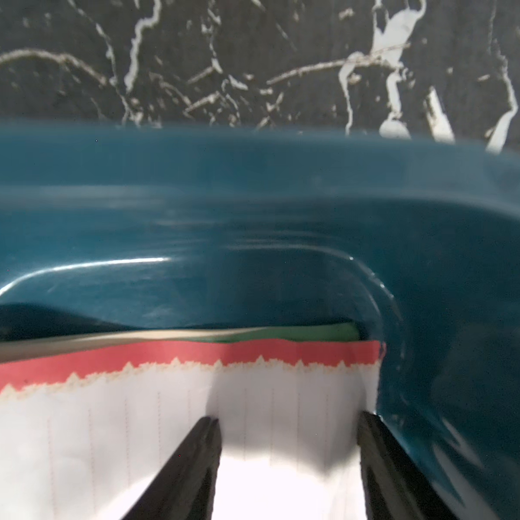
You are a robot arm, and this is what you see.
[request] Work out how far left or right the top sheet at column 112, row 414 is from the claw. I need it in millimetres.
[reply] left: 48 millimetres
